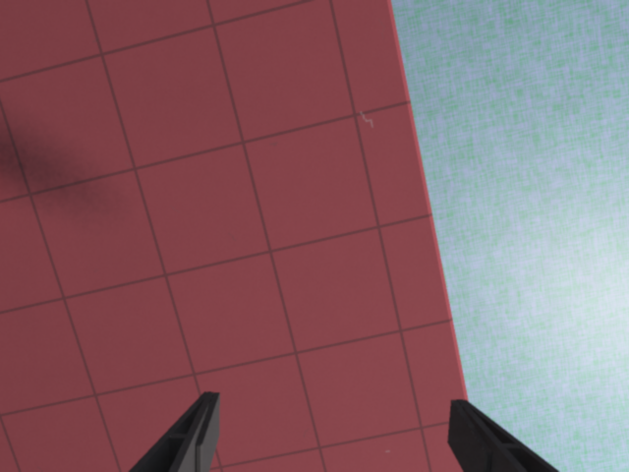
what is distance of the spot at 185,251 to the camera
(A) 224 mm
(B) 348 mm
(A) 224 mm
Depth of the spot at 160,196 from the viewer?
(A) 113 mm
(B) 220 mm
(B) 220 mm
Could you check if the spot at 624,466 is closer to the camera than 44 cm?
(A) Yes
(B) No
(B) No
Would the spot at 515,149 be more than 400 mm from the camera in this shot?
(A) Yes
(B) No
(A) Yes
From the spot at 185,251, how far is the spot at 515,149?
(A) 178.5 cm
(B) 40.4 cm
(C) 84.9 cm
(C) 84.9 cm
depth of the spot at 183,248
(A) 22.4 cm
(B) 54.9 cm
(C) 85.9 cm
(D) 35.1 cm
(A) 22.4 cm
